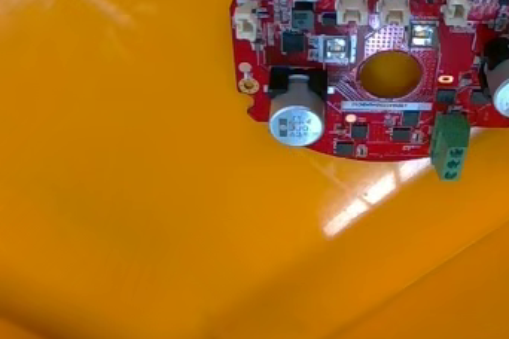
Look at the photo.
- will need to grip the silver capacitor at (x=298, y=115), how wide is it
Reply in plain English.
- Approximately 1.4 centimeters.
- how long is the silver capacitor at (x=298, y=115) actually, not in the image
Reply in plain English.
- Maybe 2.1 centimeters.
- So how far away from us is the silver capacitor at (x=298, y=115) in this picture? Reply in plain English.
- Maybe 16.2 centimeters.
